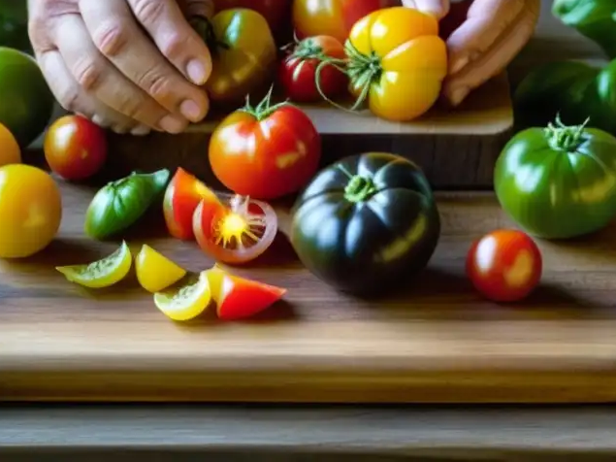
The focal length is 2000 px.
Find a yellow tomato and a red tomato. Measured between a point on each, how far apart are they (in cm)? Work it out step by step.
Yellow tomato: pixel (398, 62), depth ≈ 104.4 cm
Red tomato: pixel (265, 149), depth ≈ 101.8 cm
Gap across the image ≈ 8.3 cm
Depth gap = 104.4 - 101.8 = 2.6 cm
Total distance = √(gap across the image² + depth gap²) = √(8.3² + 2.6²) = 8.7 cm
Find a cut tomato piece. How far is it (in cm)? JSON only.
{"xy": [235, 228], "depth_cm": 100.2}
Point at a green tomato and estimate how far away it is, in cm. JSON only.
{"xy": [563, 180], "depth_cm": 99.5}
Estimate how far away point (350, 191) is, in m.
0.974
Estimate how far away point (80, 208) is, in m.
1.050
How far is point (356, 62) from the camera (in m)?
1.062
